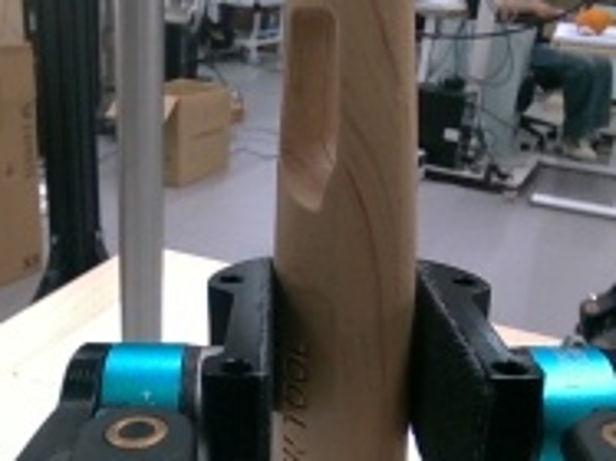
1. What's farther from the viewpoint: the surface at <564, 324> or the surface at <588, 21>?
surface at <588, 21>
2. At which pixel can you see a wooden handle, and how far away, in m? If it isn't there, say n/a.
<344, 222>, 0.09 m
